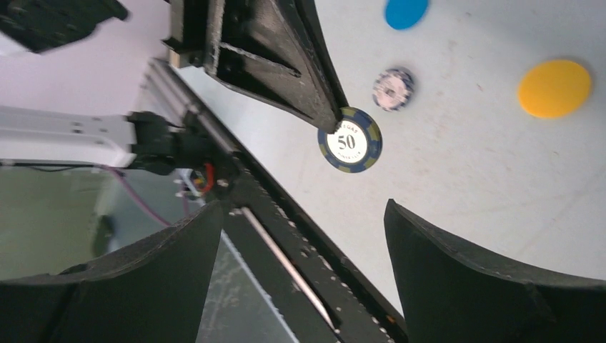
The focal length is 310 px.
**Question:** Determine whether the blue-and-yellow poker chip seen at <352, 146> is positioned to the right of the gripper in the frame.
**Answer:** Yes

**Question:** Which side of the fingers is the small yellow plastic disc on, and how far over? Measure in cm.
**Answer:** Right: 21.8 centimetres

**Question:** How far does the blue-and-white chip seen at <394, 83> sit from the gripper fingertips? Measure in cm.
**Answer:** 24.3 centimetres

